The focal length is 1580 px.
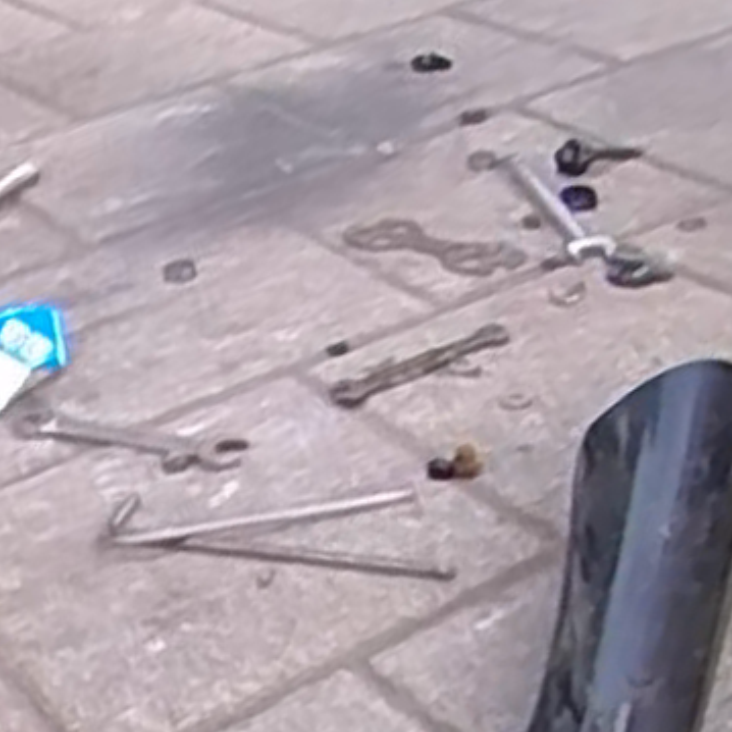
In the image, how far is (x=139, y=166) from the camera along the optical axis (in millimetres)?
1243

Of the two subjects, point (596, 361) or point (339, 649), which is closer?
point (339, 649)

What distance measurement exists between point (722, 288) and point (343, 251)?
25.0 centimetres

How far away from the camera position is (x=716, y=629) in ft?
2.138

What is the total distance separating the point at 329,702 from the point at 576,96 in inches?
28.82

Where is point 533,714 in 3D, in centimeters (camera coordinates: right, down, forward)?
(6.6, 13.7, 61.5)

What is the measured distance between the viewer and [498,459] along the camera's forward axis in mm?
815

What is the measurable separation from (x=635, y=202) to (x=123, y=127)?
43.5cm

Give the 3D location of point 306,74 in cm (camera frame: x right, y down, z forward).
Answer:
(-5.1, -24.7, 137.7)

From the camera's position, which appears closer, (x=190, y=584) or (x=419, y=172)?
(x=190, y=584)

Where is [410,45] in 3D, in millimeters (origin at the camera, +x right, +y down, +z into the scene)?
(38, -274, 1401)

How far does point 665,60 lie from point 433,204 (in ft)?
0.993

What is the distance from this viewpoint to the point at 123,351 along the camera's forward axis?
3.160 feet

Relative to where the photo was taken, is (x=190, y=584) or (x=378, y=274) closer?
(x=190, y=584)

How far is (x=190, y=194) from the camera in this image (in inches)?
46.64

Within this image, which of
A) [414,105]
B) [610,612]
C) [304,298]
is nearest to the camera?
[610,612]

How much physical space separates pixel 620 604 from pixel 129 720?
216mm

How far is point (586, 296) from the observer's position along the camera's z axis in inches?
37.87

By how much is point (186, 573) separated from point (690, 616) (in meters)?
0.238

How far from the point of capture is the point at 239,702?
0.669 meters

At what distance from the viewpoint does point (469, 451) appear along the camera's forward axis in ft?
2.667

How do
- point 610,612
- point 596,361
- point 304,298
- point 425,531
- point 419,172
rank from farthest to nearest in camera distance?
point 419,172 → point 304,298 → point 596,361 → point 425,531 → point 610,612

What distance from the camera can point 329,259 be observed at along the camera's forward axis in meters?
1.052
